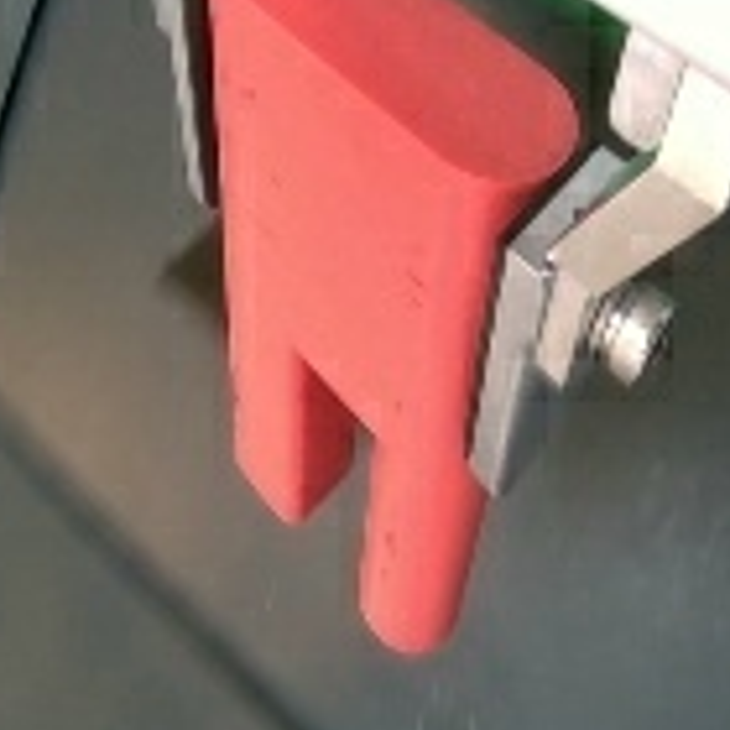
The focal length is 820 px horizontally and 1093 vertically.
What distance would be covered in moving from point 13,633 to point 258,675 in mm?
132

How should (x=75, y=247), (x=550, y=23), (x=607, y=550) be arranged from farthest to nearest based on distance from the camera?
1. (x=75, y=247)
2. (x=550, y=23)
3. (x=607, y=550)

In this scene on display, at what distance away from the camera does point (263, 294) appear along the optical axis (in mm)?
155

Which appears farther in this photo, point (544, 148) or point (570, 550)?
point (570, 550)

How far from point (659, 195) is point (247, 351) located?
9.1 centimetres

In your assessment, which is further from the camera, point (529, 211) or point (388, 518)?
point (388, 518)

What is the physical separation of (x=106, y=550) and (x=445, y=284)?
376mm

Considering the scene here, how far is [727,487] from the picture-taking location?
33.3cm

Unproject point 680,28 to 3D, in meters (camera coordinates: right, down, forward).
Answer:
(0.029, -0.023, 0.078)

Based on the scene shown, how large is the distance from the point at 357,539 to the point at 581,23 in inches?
8.00

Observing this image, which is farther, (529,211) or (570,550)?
(570,550)

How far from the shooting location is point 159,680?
40.5 centimetres

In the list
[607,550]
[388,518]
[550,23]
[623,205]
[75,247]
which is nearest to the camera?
[623,205]

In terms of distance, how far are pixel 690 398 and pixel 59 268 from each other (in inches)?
13.80

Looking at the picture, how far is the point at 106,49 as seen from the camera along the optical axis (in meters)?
0.476

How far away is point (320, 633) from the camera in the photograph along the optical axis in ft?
1.313

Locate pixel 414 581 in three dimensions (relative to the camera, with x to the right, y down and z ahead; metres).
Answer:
(0.010, 0.033, 0.163)

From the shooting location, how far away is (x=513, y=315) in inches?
4.48

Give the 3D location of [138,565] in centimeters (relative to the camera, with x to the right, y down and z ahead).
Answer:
(-12.7, 8.5, 44.6)

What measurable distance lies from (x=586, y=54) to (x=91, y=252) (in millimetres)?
282

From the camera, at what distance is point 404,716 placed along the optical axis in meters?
0.380

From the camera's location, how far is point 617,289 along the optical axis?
10.7cm

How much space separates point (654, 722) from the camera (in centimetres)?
33.7
